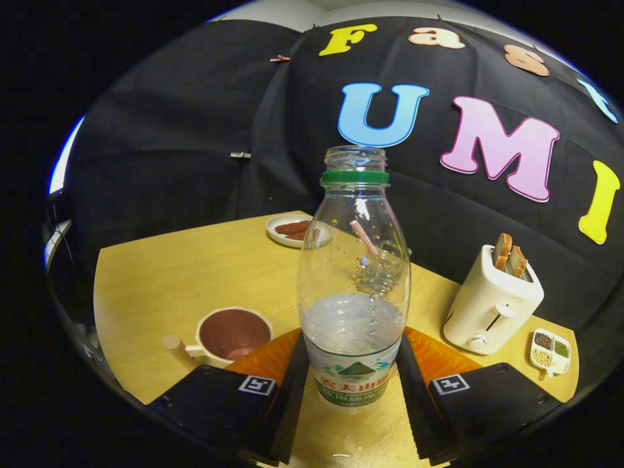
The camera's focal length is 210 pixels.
> For this photo, is the cream toaster @ (493, 301) or the striped straw @ (364, 240) closer to the camera? Answer in a sentence.
I'd say the striped straw.
> From the orange coaster @ (447, 358), how far is the striped straw @ (364, 240)? Tell me briefly.
Straight line: 3 inches.
> Identify the one closer to the camera: the orange coaster @ (447, 358) or the white plate @ (288, 229). Tell me briefly.
The orange coaster, by the look of it.
